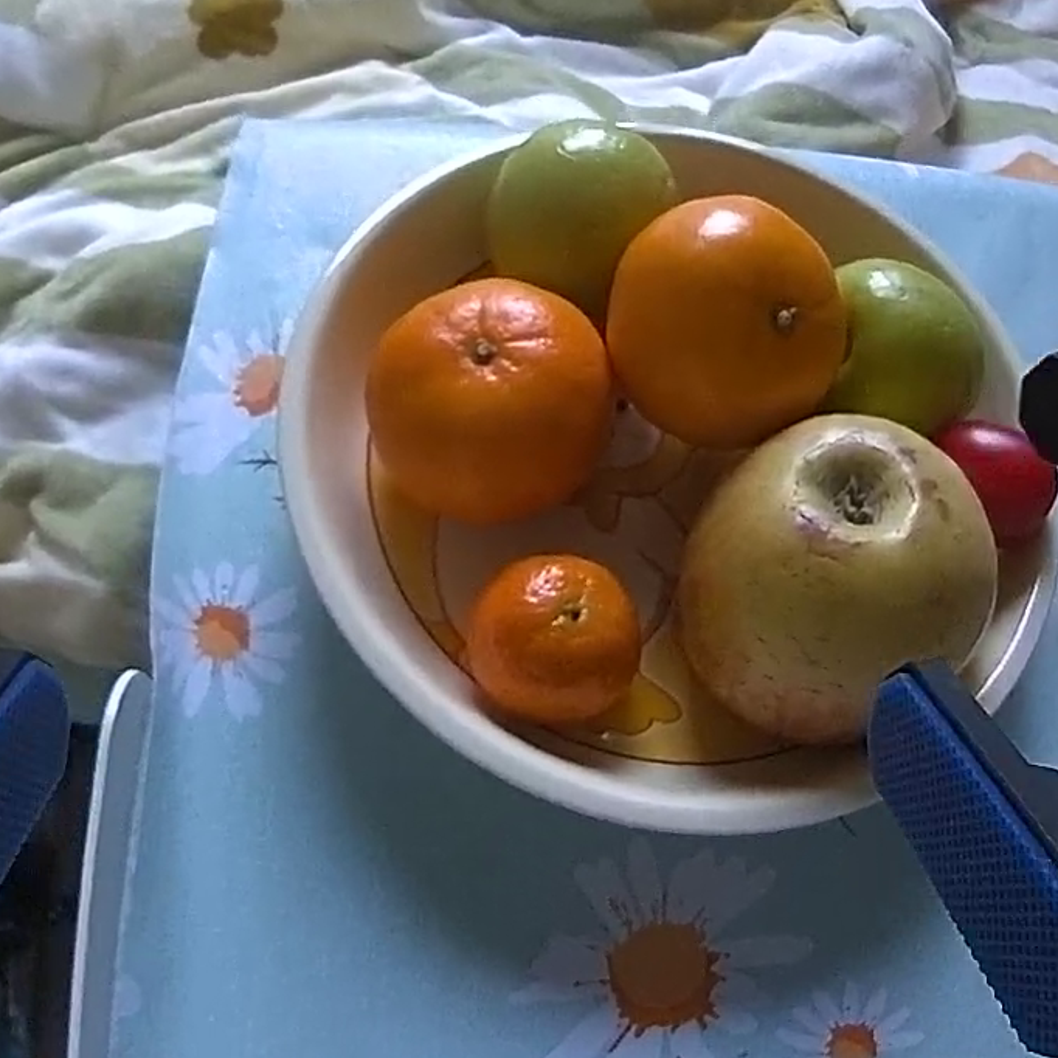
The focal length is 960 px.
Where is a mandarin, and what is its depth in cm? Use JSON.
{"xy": [492, 408], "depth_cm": 20.2}
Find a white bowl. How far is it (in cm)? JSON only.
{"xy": [691, 757], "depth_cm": 20.2}
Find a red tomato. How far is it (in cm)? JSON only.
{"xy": [1009, 470], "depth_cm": 20.4}
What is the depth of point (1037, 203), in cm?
33.1
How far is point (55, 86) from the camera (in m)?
0.580
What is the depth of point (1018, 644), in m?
0.191
